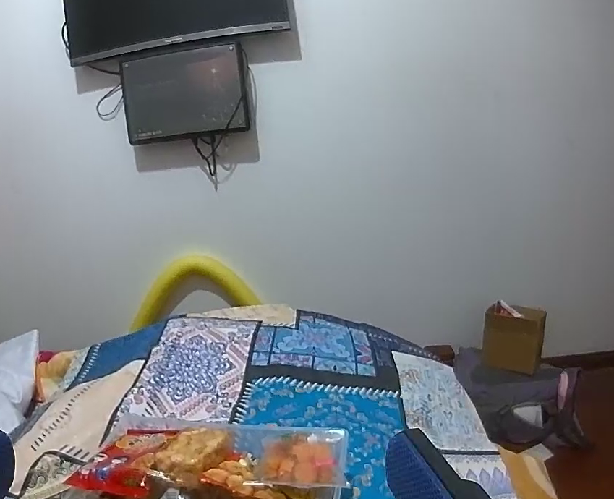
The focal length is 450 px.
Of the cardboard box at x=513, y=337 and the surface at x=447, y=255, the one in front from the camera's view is the cardboard box at x=513, y=337.
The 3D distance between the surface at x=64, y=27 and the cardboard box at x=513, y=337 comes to 1.80 m.
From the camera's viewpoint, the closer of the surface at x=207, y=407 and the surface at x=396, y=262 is the surface at x=207, y=407.
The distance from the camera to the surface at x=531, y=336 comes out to 1.26 m.
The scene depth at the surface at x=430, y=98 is 1.40 m.
